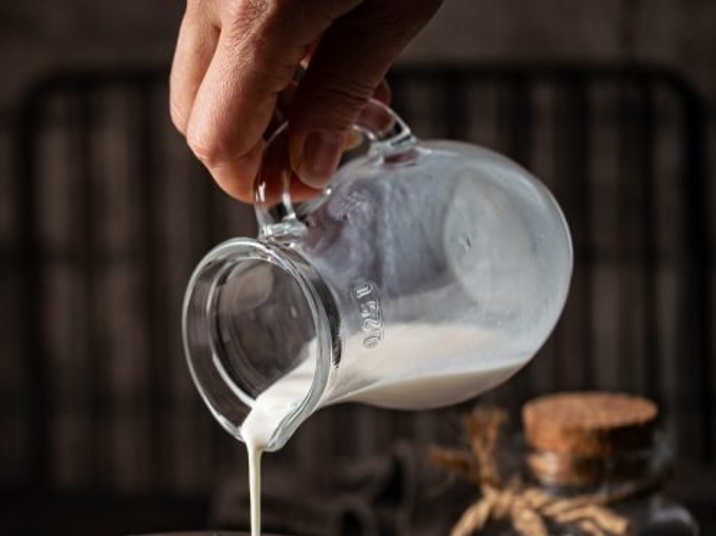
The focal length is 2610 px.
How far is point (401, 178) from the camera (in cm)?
72.5
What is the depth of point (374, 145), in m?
0.742
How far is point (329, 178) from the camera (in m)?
0.732
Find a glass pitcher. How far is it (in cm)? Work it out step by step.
Position in the image: (375, 285)
Opposite edges: (187, 358), (558, 210)
Apparent span = √((558 - 187)² + (358 - 210)²) = 399 px
Physical span ≈ 10.9 cm
Distance = focal length × physical span / apparent span = 2610 × 10.9 / 399 = 71.3 cm
